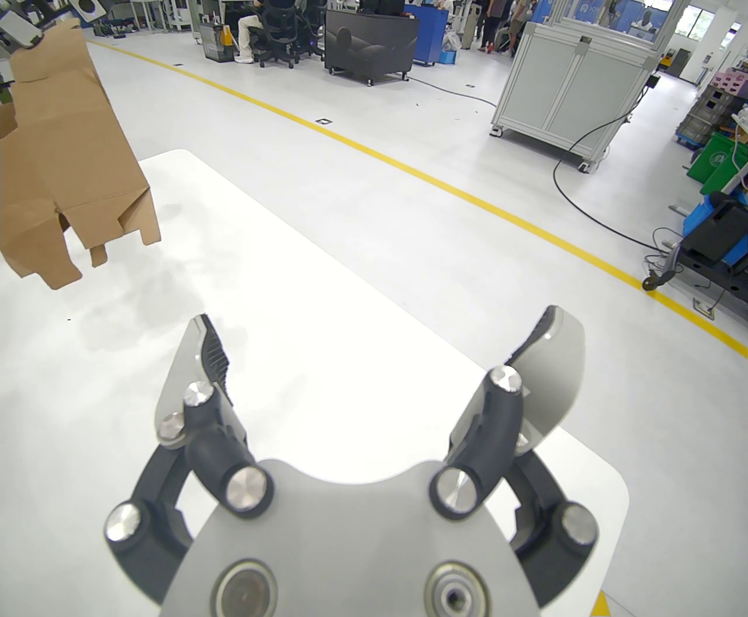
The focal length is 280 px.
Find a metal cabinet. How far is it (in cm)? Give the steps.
Pixel: (567, 87)
Edge pixels: (513, 62), (632, 110)
Size in pixels = sqrt((632 - 513)^2 + (110 - 62)^2) = 128 px
Actual size ≈ 98.3 cm
Depth = focal length * actual size / size in pixels = 280 * 98.3 / 128 = 215.0 cm
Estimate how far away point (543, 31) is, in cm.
195.9
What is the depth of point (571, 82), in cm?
203.5
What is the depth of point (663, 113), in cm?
375.5
